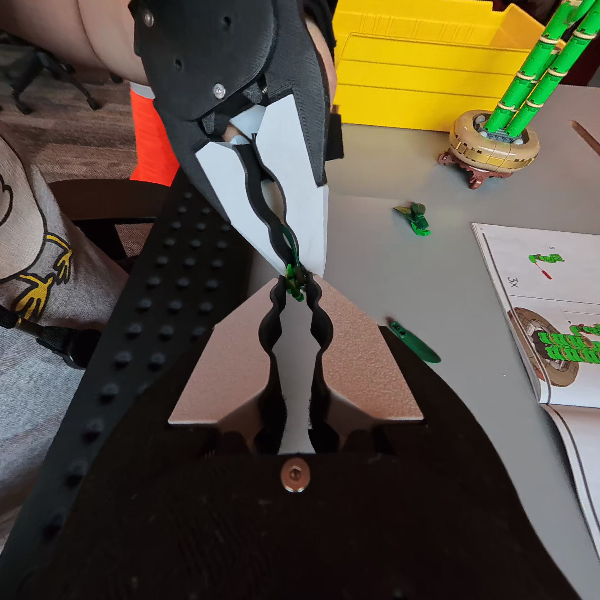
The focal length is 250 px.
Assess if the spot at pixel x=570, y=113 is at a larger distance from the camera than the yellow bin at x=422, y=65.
Yes
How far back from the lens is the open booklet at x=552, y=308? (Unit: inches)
Depth: 9.4 inches.
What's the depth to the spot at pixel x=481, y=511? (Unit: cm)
4.7 centimeters from the camera.
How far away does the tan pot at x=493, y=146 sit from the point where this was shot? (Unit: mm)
Somewhere near 284 millimeters.
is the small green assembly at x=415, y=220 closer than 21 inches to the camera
Yes
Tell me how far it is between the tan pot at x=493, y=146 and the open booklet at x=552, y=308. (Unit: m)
Just about 0.189 meters.
